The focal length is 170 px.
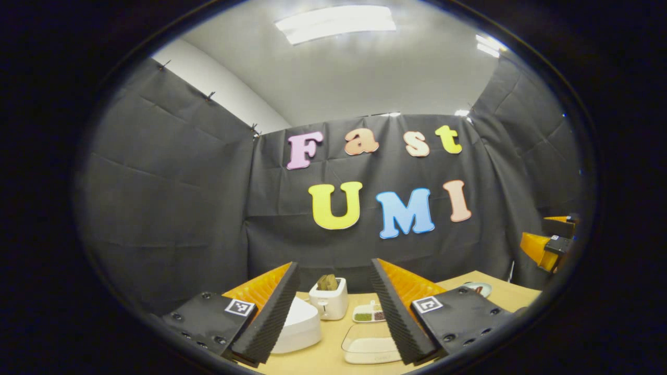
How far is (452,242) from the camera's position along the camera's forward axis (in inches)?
28.80

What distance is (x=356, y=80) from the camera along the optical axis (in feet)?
6.516

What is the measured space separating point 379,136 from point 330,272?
1085mm

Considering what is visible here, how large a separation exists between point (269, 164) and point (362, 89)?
203.3cm

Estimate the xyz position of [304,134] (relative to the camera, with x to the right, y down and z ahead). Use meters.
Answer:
(-0.249, -0.526, 1.319)

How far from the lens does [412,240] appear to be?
828 mm

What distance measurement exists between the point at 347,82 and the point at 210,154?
2227 mm

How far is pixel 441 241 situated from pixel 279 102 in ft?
10.600

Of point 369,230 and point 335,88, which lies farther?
point 335,88

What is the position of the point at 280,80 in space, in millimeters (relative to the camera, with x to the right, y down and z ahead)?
(-868, -1981, 2031)

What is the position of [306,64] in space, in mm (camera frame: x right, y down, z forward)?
(-396, -2037, 1736)

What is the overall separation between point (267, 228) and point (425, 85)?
277.1 cm

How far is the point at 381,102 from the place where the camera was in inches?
91.96

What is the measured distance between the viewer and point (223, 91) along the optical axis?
148.9 centimetres

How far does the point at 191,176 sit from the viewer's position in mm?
724

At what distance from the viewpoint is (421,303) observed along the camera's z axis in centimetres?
6.4

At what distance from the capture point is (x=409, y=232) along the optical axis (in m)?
0.858

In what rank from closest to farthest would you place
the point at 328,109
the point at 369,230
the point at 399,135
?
the point at 369,230 → the point at 399,135 → the point at 328,109

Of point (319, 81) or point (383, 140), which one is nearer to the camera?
point (383, 140)

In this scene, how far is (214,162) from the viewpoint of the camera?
0.927 m

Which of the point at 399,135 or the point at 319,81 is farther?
the point at 319,81

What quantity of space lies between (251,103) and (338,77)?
4.688 ft

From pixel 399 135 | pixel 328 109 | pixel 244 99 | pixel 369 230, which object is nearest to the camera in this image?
pixel 369 230
